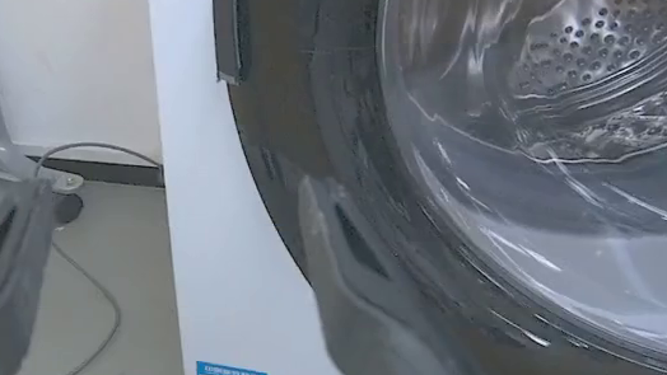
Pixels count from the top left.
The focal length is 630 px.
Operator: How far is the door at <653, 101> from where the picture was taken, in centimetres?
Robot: 47.7
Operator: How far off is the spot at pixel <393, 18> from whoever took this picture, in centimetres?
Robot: 42.3
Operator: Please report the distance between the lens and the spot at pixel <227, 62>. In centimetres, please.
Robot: 39.3
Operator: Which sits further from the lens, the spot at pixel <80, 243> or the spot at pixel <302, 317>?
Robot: spot at pixel <80, 243>
